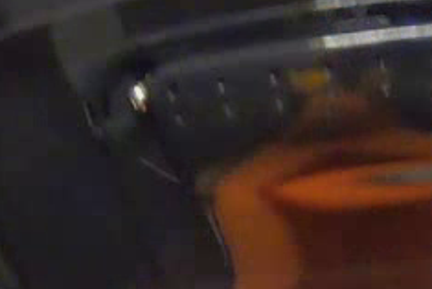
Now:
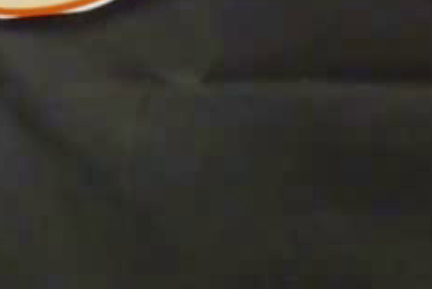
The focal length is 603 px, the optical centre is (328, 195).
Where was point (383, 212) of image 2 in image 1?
out of view
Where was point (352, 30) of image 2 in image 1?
out of view
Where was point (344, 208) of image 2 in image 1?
out of view
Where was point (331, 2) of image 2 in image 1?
out of view
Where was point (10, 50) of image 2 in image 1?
out of view
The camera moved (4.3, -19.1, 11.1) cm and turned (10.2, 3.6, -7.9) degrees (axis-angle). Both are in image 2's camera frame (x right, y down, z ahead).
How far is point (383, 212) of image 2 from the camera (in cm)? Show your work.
Same point in image 1: out of view, so can't triangulate
Depth ≈ 43.5 cm
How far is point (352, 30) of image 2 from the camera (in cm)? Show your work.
Same point in image 1: out of view, so can't triangulate
Depth ≈ 37.4 cm
